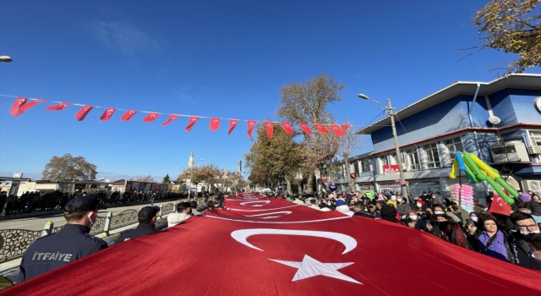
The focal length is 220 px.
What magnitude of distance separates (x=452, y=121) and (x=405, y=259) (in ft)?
71.5

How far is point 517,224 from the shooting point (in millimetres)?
3617

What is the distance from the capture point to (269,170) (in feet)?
104

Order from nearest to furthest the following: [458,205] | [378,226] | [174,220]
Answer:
[378,226], [174,220], [458,205]

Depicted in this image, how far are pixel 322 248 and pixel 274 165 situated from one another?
2742cm

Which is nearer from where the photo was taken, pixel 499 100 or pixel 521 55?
pixel 521 55

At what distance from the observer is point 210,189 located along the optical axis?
65188 millimetres

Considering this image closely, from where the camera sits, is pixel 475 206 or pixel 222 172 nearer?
pixel 475 206

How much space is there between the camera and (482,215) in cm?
435

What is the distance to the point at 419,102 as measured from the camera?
67.7ft

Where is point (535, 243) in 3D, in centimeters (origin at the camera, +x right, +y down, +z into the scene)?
(408, 147, 332)

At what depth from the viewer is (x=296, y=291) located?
1981 millimetres

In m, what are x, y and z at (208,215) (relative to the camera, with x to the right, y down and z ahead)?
(-1.74, 1.89, 6.05)

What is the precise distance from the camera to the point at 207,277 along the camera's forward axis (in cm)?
214

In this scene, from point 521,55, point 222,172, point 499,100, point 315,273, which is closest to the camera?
point 315,273

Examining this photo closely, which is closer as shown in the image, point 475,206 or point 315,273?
point 315,273

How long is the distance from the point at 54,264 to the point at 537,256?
6288 millimetres

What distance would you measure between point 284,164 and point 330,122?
8744 millimetres

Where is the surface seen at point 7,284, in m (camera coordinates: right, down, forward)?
(-2.81, 1.46, 2.30)

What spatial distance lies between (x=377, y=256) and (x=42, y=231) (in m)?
8.55

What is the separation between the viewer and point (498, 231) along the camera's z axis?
3.81 metres

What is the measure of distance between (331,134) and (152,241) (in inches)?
968

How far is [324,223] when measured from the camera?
4.98 m
